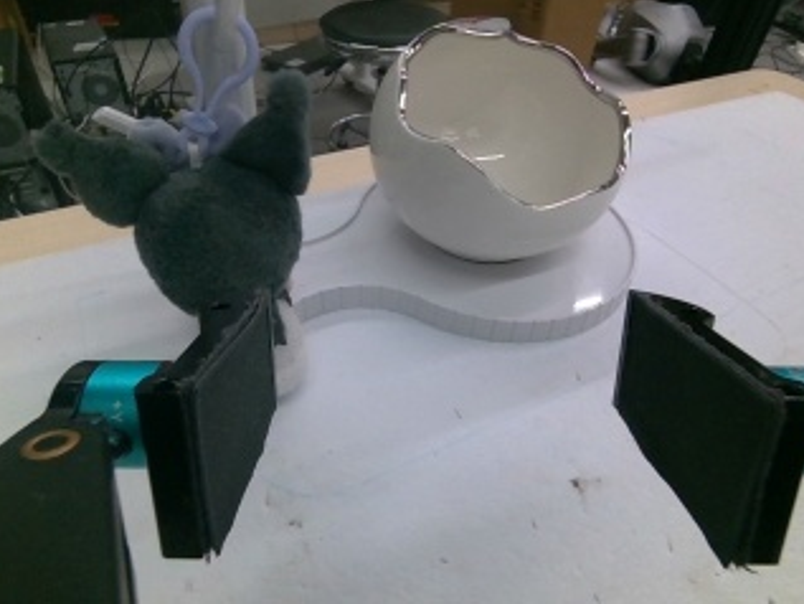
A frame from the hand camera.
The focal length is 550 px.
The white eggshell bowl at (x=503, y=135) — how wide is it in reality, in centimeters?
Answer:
It measures about 12.7 centimeters.
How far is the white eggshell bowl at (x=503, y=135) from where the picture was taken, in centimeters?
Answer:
33.5 centimeters, roughly.
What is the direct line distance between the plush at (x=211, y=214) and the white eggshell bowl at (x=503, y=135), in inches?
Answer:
Somewhere around 8.1 inches.
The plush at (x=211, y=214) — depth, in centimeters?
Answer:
It's roughly 19.4 centimeters from the lens.
